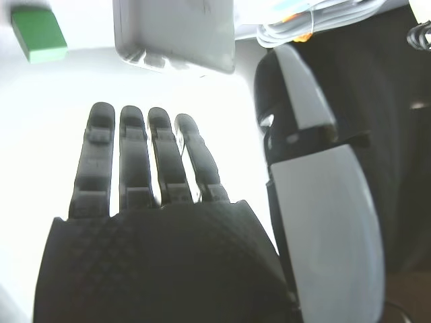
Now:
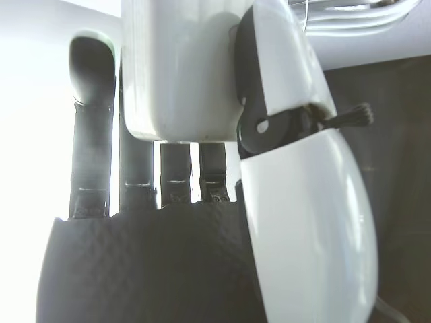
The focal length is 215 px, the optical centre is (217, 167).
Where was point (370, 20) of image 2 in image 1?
[360, 12]
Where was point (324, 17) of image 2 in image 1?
[327, 17]
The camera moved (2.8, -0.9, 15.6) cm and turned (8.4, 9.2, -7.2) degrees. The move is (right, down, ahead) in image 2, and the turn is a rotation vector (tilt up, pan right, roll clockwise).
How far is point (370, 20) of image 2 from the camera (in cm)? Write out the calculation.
Same point in image 1: (360, 12)
Lens distortion: too large to triangulate
Estimated depth ≈ 20.0 cm
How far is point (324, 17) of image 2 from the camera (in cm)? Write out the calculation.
Same point in image 1: (327, 17)
Lens distortion: too large to triangulate
Estimated depth ≈ 19.9 cm
